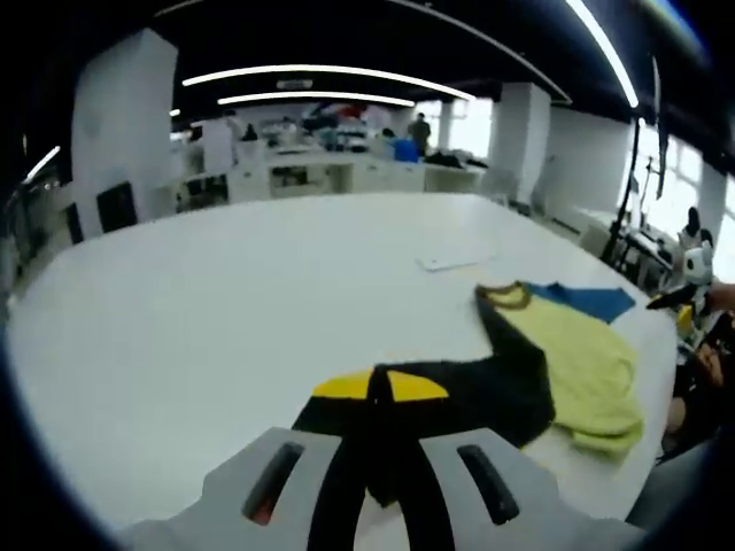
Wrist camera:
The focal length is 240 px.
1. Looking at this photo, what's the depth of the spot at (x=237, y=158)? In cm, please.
The camera is 172.2 centimeters from the spot at (x=237, y=158).
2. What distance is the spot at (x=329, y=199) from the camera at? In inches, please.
Around 34.5 inches.
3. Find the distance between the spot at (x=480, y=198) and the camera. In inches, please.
About 45.5 inches.
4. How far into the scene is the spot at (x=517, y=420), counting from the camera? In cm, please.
Looks like 19.6 centimeters.
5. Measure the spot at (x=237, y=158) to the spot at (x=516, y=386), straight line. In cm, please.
Looks like 232.1 centimeters.
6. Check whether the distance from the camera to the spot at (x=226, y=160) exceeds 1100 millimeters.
yes
